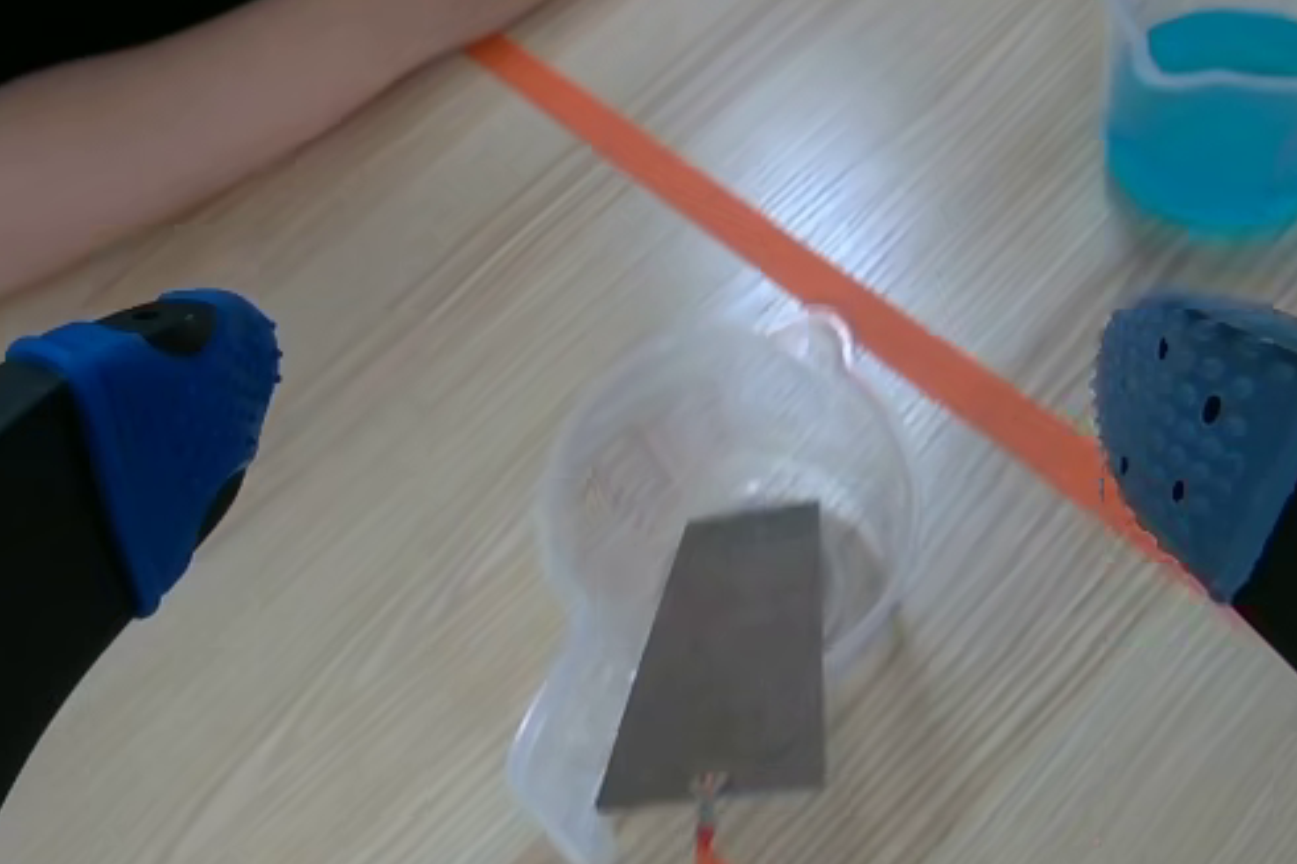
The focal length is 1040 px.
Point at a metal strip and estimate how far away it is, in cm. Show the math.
Position in the image: (733, 672)
Edges: (639, 659), (822, 655)
Span in pixels = √((822 - 639)² + (659 - 655)²) = 183 px
Physical span ≈ 4.4 cm
Distance from the camera = focal length × physical span / span in pixels = 1040 × 4.4 / 183 = 25.0 cm
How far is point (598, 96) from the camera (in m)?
0.463
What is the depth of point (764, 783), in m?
0.187
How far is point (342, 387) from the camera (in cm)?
41.2
